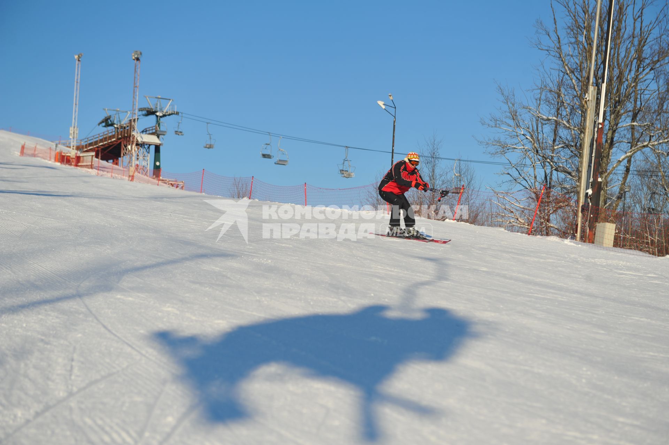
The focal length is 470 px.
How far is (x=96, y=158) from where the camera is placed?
2185 inches

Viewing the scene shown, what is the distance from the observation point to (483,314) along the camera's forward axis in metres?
4.35

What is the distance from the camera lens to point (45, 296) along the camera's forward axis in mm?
3865

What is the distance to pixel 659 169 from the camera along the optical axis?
25.4m

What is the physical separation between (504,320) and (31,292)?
4.09m

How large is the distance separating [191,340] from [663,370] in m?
3.33

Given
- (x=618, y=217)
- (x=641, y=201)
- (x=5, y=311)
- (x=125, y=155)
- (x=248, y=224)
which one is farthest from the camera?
(x=125, y=155)

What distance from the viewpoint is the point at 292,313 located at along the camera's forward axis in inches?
153

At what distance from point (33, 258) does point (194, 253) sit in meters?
1.76

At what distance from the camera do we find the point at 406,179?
9922mm

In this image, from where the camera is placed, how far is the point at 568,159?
24.3 meters

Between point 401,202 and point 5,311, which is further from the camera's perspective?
point 401,202

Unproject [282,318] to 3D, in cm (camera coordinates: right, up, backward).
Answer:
(-42, -76, -375)

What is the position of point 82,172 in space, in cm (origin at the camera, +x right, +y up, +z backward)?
(-1339, 265, -2505)

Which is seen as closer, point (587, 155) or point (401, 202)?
point (401, 202)

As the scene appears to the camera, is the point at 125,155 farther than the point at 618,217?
Yes

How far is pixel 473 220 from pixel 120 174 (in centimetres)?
2953

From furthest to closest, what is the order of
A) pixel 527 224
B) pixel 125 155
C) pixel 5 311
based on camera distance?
pixel 125 155 → pixel 527 224 → pixel 5 311

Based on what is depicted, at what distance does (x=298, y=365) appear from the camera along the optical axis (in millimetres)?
2939

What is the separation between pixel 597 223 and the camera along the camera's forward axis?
15.9 m

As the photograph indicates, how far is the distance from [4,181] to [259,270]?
1346 centimetres

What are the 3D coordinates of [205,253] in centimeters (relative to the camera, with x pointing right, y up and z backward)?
(-170, -40, -620)

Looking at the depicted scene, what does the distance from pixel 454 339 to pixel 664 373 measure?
56.6 inches
